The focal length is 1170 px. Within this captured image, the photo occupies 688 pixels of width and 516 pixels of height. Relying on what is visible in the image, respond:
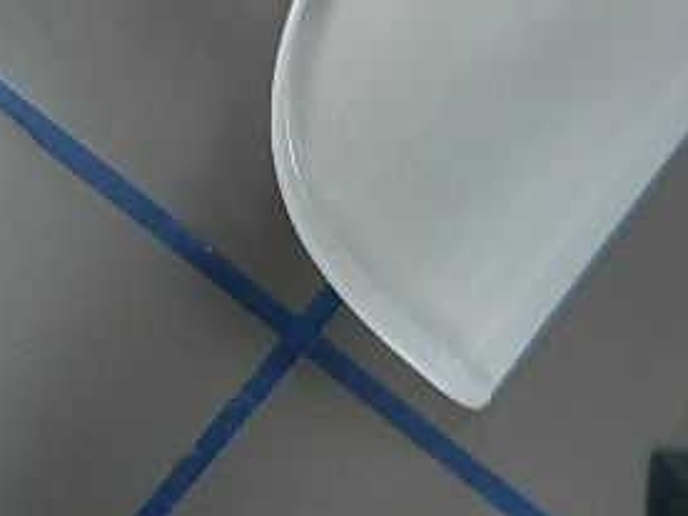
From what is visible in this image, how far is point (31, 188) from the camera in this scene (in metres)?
0.411

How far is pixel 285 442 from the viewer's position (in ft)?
1.470

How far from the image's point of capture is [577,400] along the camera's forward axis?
0.467 meters

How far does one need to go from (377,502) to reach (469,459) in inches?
1.54

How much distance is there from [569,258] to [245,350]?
126 millimetres

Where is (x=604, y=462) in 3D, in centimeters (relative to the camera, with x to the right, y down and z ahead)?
(10.0, 7.9, 47.5)

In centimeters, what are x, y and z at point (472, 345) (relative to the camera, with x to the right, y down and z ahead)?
(4.7, 3.2, 44.5)

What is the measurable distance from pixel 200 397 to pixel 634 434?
170mm

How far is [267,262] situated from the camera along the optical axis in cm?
43.3

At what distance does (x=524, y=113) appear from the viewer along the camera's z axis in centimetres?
43.7

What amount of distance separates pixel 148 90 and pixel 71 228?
5.7 cm

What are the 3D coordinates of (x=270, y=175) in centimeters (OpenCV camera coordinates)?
(-2.7, -3.0, 42.6)

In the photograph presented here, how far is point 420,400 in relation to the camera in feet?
1.493

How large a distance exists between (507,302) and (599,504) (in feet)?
0.307

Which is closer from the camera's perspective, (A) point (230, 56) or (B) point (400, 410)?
(A) point (230, 56)

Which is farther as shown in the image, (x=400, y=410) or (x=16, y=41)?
(x=400, y=410)

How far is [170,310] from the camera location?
430 millimetres

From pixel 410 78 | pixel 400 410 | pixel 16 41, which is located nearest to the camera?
pixel 16 41

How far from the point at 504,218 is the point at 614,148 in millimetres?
48

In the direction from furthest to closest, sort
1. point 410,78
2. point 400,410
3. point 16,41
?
point 400,410, point 410,78, point 16,41

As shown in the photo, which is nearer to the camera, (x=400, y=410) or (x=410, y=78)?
(x=410, y=78)

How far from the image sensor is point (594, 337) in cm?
46.4

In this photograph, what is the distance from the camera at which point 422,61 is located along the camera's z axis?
42.6 centimetres
